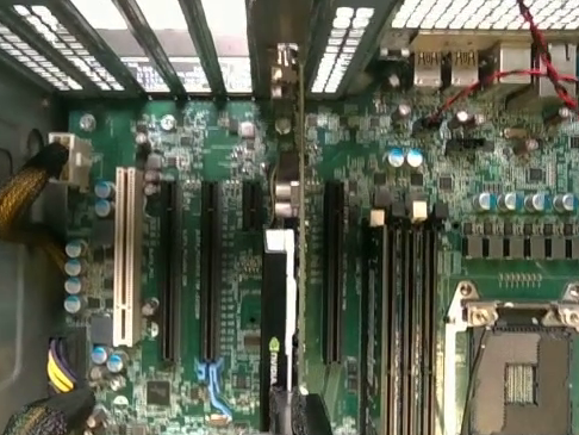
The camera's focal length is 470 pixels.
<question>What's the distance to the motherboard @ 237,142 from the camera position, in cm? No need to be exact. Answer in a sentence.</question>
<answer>The camera sees the motherboard @ 237,142 at a depth of 24 cm.</answer>
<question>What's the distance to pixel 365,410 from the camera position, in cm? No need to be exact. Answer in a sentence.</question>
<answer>The camera sees pixel 365,410 at a depth of 23 cm.</answer>
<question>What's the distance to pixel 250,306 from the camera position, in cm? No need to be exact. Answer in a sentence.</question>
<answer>The camera sees pixel 250,306 at a depth of 23 cm.</answer>
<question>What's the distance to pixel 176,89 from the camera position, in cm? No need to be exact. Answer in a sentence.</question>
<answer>The camera sees pixel 176,89 at a depth of 23 cm.</answer>
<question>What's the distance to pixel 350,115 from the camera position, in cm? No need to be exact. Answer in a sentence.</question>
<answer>The camera sees pixel 350,115 at a depth of 24 cm.</answer>
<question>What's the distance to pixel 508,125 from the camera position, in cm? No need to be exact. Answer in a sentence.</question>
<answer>The camera sees pixel 508,125 at a depth of 25 cm.</answer>
